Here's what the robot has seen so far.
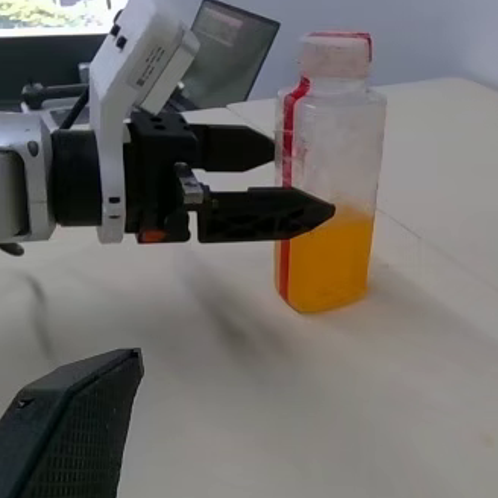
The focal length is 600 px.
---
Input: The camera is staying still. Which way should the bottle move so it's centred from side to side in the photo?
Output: left
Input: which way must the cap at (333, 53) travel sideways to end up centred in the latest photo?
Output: left
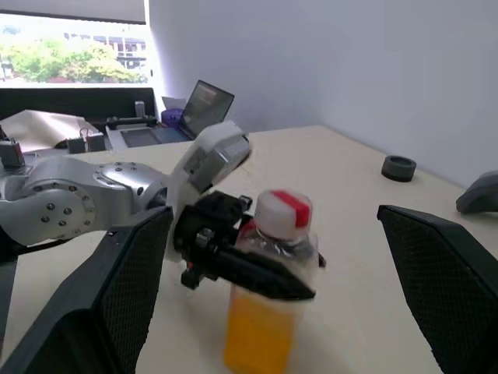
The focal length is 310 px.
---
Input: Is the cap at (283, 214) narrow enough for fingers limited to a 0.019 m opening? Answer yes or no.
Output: no
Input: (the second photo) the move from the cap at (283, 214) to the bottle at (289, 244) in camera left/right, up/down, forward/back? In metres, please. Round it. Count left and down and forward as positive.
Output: -0.01, 0.02, 0.01
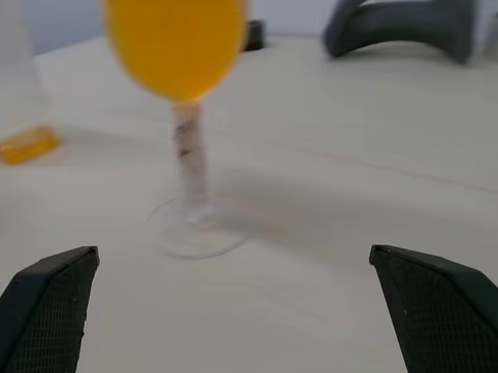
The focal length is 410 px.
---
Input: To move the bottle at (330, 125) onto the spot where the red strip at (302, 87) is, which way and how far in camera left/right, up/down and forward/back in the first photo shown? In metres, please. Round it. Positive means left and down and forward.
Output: 0.01, -0.02, 0.00
